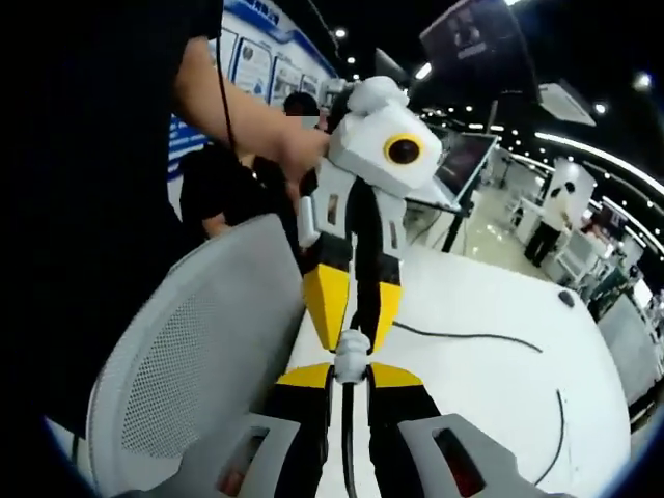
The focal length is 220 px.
How far away does the gland @ column 353, row 352 sit from the point where this was shot?
A. 2.5 in B. 4.4 in C. 1.4 in D. 0.8 in
B

closest to cam between the spot at column 372, row 122 and the spot at column 222, row 239?
A. the spot at column 222, row 239 B. the spot at column 372, row 122
B

What is the distance between the camera and the spot at column 236, row 358?
A. 4.3 in B. 9.2 in C. 40.9 in D. 19.4 in
B

Which one is closer up, the spot at column 240, row 330 or the spot at column 363, row 283?
A. the spot at column 240, row 330 B. the spot at column 363, row 283
B

how much farther is the spot at column 397, row 327 compared to the spot at column 434, row 389
A. 1.4 in B. 2.3 in C. 3.8 in D. 6.3 in
C

What is the Euclidean distance between the spot at column 397, row 327 and the spot at column 240, row 330?
A. 28.4 in B. 17.0 in C. 47.7 in D. 10.1 in
D

Say how far the gland @ column 353, row 352 is from the spot at column 363, row 283.
A. 8.1 in B. 2.4 in C. 4.4 in D. 1.3 in
B

